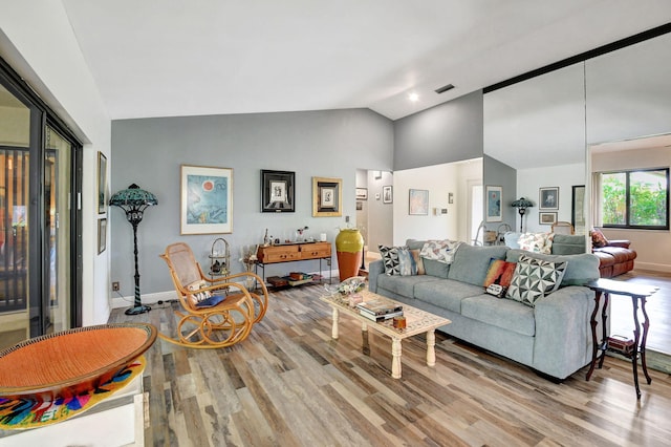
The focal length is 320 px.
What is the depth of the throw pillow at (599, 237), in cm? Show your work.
Endpoints: (598, 229), (598, 248)
Physical span ~ 19.9 cm
Span in pixels = 248 - 229 = 19 px
Distance from the camera = focal length * physical span / span in pixels = 320 * 19.9 / 19 = 335.2 cm
